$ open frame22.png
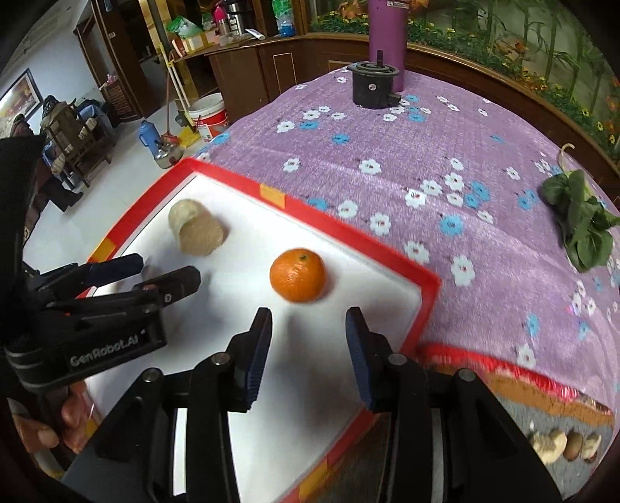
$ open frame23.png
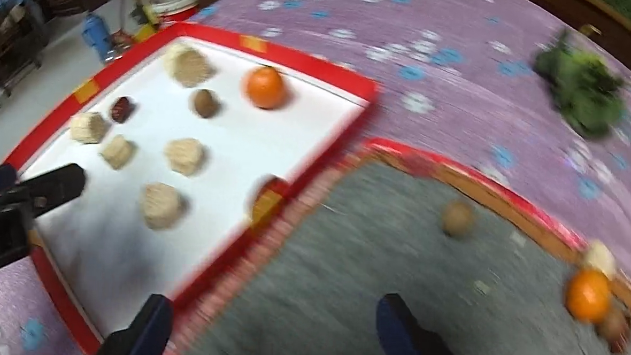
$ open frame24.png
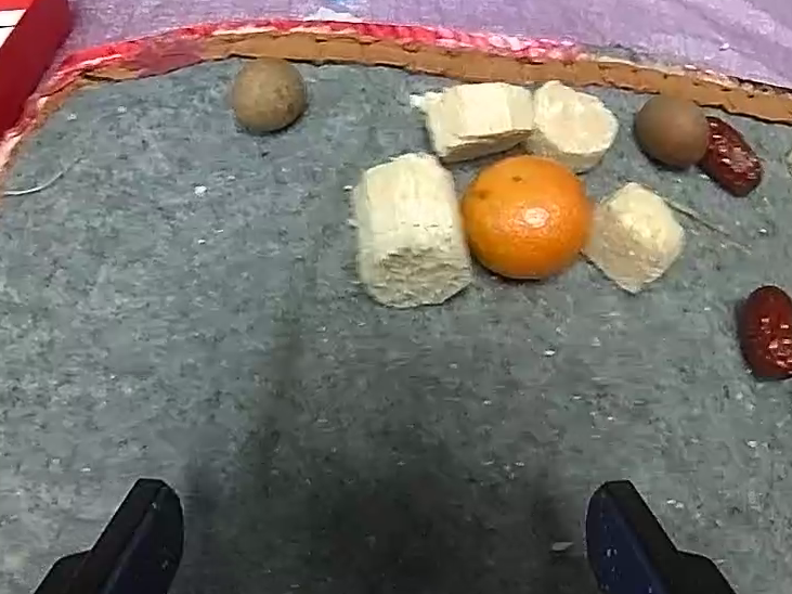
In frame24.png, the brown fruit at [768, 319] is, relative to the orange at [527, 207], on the right.
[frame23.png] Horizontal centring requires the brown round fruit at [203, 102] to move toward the right.
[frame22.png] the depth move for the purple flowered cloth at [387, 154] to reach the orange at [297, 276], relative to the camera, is closer
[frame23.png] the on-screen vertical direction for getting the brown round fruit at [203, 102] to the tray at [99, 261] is down
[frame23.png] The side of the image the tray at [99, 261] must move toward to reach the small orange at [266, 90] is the right.
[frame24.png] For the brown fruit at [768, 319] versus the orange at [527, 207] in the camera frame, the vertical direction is down.
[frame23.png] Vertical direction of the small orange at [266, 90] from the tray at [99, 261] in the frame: up
